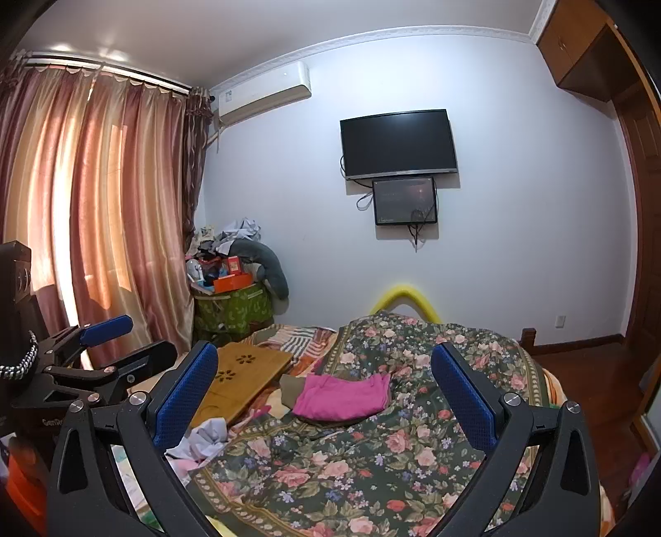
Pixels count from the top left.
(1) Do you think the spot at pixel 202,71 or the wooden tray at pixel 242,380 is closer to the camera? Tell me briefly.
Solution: The wooden tray at pixel 242,380 sits closer.
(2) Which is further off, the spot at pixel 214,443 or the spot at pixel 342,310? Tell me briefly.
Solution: That would be the spot at pixel 342,310.
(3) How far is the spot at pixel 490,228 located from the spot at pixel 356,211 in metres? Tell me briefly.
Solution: I get 0.92 m.
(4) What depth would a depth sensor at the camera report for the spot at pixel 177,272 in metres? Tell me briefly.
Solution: Around 1.65 m.
